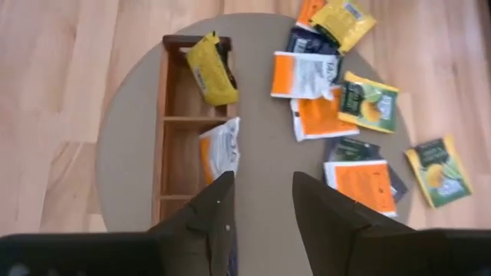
Q1. A speaker who always confuses left and right asks for 'the left one' of the orange-white packet at (317,123) and the yellow packet at (205,57) in this picture. Which do they actually want, the orange-white packet at (317,123) or the yellow packet at (205,57)?
A: the orange-white packet B: the yellow packet
A1. A: the orange-white packet

Q2. Sweeping your eyes across the image from right to left, which do you reach first, the orange-white packet at (317,123) or the yellow packet at (205,57)?
A: the yellow packet B: the orange-white packet
A2. B: the orange-white packet

